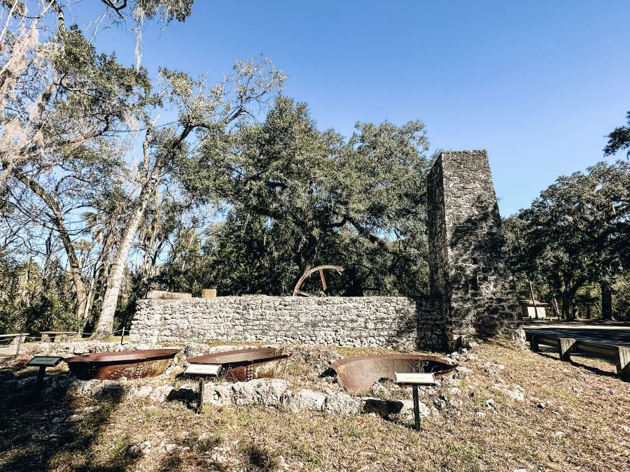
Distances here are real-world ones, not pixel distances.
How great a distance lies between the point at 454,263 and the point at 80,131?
15625mm

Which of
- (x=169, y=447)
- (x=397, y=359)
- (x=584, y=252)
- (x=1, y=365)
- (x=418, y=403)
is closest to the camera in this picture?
(x=169, y=447)

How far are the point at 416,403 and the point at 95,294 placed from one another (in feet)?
61.8

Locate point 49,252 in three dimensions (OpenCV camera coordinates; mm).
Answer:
(-14653, 927, 15695)

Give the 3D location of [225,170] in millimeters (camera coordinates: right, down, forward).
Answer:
(-4544, -3289, 14375)

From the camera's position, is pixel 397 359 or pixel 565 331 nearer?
pixel 397 359

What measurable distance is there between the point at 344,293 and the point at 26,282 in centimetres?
1690

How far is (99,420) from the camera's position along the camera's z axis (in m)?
4.02

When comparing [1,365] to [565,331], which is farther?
[565,331]

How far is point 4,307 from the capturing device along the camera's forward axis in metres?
12.6

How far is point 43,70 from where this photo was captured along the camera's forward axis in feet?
31.7

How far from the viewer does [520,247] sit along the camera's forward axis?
2048 cm

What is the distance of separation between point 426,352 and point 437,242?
377 cm

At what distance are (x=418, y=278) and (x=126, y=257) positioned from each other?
14.2 metres

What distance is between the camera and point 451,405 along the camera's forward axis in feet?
14.0

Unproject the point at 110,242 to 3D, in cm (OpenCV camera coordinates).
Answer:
(-1180, 36, 1645)

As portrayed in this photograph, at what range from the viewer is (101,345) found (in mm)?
8719

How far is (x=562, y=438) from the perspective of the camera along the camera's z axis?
3592 millimetres

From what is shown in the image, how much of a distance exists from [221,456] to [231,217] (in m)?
13.6

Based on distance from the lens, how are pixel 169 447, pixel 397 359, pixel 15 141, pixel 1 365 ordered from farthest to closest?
pixel 15 141
pixel 1 365
pixel 397 359
pixel 169 447

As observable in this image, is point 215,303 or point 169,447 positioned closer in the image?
point 169,447

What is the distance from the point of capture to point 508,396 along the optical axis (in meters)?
4.68

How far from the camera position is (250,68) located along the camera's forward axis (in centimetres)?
1517
